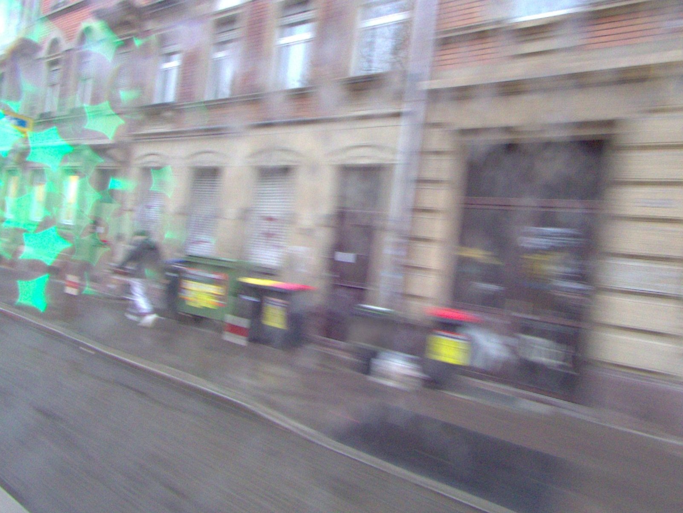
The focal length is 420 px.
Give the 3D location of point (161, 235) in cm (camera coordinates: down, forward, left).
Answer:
(-47, 1011, 423)

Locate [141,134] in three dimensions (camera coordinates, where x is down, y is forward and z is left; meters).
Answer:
(-2.91, 10.74, 4.95)

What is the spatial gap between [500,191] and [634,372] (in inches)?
115

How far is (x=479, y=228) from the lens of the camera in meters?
6.49

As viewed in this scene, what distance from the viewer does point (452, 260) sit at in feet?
21.8

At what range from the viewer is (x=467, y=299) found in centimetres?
646

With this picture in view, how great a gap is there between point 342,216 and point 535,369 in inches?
155

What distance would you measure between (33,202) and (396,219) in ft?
43.0

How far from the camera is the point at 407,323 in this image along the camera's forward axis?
21.4 ft

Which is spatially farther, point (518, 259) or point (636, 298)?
point (518, 259)

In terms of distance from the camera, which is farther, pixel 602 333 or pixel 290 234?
pixel 290 234

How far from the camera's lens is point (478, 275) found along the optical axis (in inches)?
250

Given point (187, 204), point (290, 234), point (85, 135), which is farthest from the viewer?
point (85, 135)

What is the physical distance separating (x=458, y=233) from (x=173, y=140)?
7.17 metres

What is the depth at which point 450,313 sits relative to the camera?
561 cm

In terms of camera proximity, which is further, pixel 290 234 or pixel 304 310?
pixel 290 234

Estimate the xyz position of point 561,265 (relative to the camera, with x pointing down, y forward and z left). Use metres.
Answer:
(0.12, 5.82, -3.09)

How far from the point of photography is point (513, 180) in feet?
20.5

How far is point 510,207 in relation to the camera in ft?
20.5

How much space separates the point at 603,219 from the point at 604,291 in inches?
38.4

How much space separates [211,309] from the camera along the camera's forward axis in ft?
25.1

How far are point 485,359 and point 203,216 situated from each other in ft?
21.9

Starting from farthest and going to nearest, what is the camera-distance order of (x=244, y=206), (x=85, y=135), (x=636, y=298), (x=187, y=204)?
(x=85, y=135) > (x=187, y=204) > (x=244, y=206) > (x=636, y=298)
